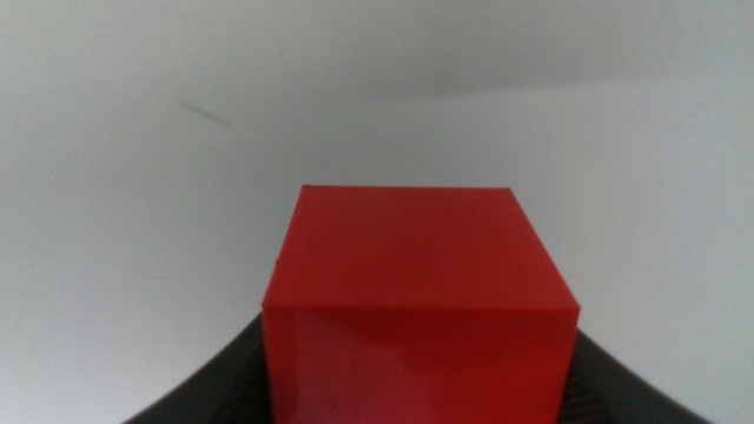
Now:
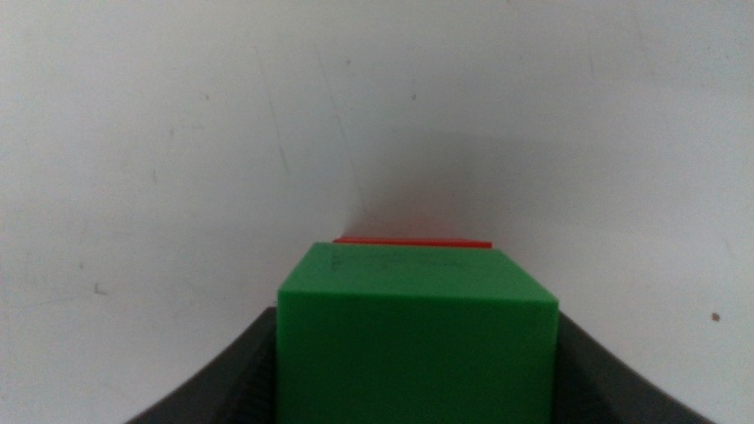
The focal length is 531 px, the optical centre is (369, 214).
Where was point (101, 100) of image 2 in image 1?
out of view
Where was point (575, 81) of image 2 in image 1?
out of view
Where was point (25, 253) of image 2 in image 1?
out of view
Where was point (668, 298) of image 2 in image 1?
[146, 86]
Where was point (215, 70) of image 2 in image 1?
out of view
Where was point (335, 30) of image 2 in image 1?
out of view
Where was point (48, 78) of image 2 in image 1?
out of view
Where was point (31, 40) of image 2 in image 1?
out of view
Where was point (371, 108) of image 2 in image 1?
out of view
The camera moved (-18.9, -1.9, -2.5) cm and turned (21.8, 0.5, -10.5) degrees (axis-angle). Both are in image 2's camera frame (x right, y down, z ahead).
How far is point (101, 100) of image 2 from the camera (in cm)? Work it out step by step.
Same point in image 1: out of view, so can't triangulate
Depth ≈ 20.0 cm
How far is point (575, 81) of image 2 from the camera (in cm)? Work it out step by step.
Same point in image 1: out of view, so can't triangulate
Depth ≈ 21.0 cm
